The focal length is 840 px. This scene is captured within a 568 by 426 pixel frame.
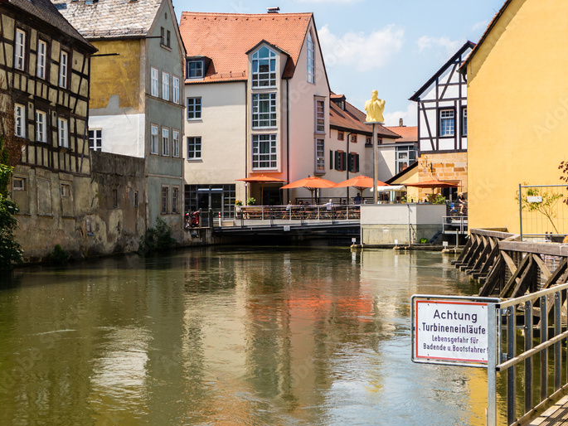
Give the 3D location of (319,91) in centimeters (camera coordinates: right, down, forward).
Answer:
(266, -910, 6298)

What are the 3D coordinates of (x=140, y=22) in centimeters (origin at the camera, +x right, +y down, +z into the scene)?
(-759, -1007, 4410)

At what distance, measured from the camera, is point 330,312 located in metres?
18.4

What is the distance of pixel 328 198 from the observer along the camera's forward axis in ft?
196

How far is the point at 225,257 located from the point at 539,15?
18.9 meters

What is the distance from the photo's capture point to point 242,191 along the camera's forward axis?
187 ft

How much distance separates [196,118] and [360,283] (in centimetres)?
3442

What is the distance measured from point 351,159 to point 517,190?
44.9 m

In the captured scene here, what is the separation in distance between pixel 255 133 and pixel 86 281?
1293 inches

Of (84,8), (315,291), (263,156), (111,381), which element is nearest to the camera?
(111,381)

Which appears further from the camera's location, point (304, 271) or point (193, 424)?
point (304, 271)

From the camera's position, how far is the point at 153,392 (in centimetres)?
1037

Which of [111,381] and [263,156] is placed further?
[263,156]

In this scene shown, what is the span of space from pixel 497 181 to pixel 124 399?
19491mm

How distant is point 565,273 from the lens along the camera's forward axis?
13.5 meters

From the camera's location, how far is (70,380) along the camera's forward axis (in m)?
11.0

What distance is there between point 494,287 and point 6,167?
18.2 meters

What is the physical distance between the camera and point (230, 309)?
18881mm

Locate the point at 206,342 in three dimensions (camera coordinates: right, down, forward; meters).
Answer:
(-1.32, 2.20, 14.16)

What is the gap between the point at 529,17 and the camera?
26112 millimetres

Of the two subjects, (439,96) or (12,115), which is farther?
(439,96)

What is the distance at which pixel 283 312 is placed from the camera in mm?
18399

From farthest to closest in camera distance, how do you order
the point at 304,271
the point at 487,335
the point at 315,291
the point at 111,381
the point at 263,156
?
the point at 263,156
the point at 304,271
the point at 315,291
the point at 111,381
the point at 487,335
